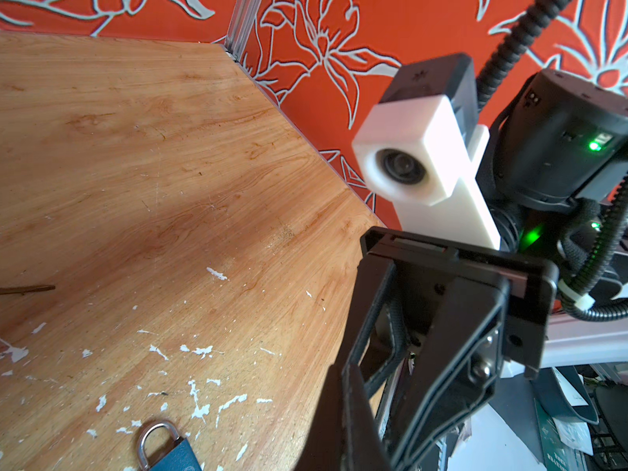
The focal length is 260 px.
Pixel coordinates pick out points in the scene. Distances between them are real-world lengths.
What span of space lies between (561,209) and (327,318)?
0.338 metres

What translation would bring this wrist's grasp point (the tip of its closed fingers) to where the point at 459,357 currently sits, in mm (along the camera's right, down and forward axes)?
(47, -4, 2)

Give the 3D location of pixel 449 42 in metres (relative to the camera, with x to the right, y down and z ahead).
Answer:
(0.260, -0.344, 0.468)

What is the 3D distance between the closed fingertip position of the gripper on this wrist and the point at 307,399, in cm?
29.6

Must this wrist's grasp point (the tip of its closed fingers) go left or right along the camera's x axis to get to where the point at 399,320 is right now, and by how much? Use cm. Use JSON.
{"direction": "right", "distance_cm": 4.1}

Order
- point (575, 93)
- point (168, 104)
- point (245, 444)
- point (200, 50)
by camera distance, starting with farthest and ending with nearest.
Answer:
point (200, 50)
point (168, 104)
point (245, 444)
point (575, 93)

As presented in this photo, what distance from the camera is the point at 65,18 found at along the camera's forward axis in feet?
1.454

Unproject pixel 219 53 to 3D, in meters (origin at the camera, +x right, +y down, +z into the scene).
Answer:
(-0.217, -0.399, 0.630)

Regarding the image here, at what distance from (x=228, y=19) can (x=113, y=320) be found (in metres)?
0.665

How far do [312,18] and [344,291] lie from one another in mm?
563

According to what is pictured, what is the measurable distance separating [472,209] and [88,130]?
1.548 ft

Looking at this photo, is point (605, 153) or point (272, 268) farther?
point (272, 268)

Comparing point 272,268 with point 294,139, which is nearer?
point 272,268

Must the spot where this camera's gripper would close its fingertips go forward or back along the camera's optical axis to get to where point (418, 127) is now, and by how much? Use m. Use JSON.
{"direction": "back", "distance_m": 0.017}

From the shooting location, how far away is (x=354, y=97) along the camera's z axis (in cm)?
61.1

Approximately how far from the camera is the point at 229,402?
309 mm

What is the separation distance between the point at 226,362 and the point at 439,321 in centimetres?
28.7

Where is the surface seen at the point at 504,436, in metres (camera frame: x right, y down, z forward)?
(0.374, 0.368, 0.492)

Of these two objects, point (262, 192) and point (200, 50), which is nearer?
point (262, 192)

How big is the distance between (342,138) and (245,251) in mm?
408

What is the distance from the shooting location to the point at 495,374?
4.64 inches

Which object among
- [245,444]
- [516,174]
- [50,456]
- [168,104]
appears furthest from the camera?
[168,104]

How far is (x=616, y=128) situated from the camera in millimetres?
107

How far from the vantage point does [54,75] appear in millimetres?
395

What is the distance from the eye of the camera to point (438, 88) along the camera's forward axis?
0.075 meters

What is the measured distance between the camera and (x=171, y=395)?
0.288 m

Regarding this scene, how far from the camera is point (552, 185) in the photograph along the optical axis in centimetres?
13.4
